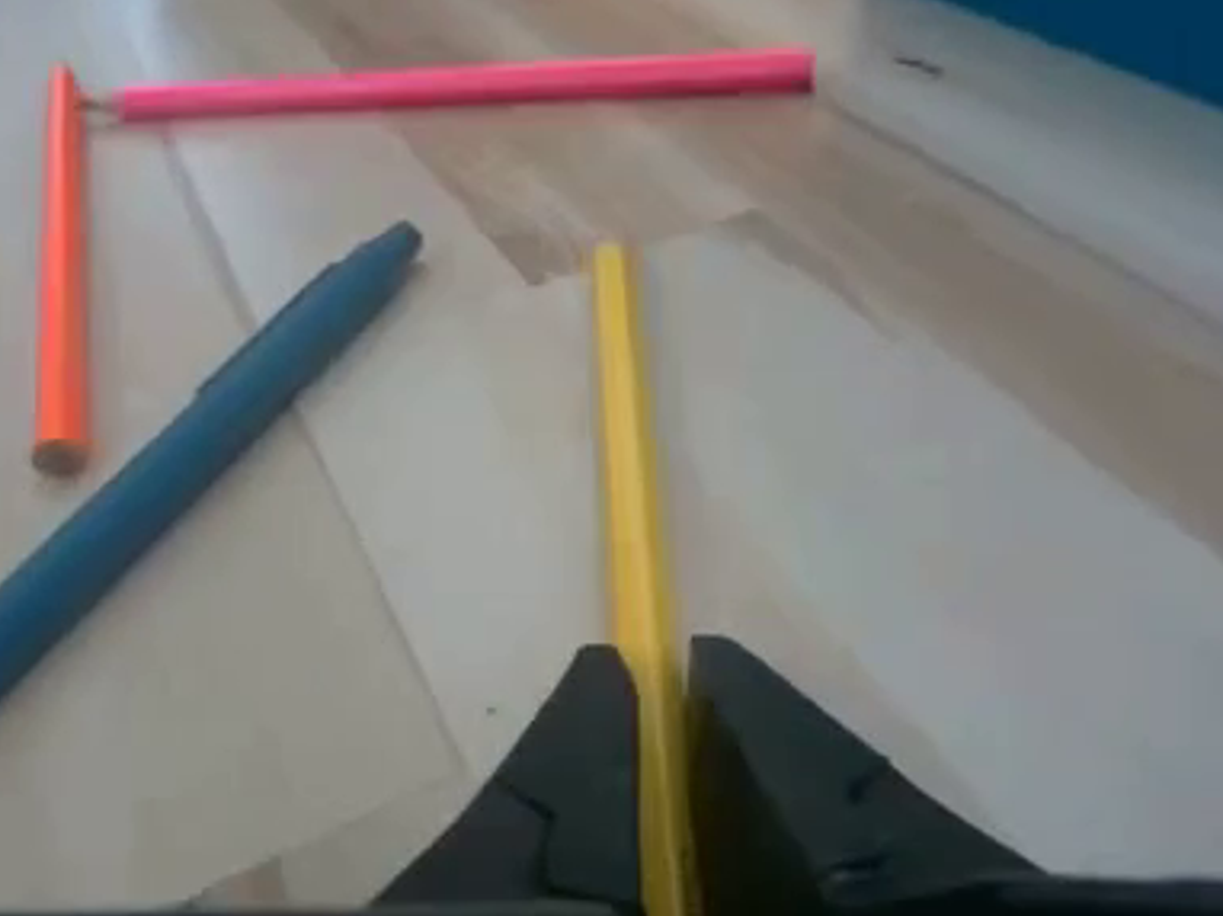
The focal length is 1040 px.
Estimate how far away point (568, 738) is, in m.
0.08
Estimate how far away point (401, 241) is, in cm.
16.3
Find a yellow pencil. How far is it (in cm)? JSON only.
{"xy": [645, 619], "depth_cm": 11.1}
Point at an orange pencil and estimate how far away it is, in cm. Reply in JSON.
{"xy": [62, 449], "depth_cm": 14.0}
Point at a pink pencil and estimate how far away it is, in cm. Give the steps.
Location: (721, 72)
Opposite edges: (107, 99), (810, 69)
Apparent span = sqrt((810 - 107)^2 + (99 - 69)^2) = 704 px
True span: about 14.3 cm
Distance from the camera = focal length * true span / apparent span = 1040 * 14.3 / 704 = 21.1 cm
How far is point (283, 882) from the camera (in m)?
0.10
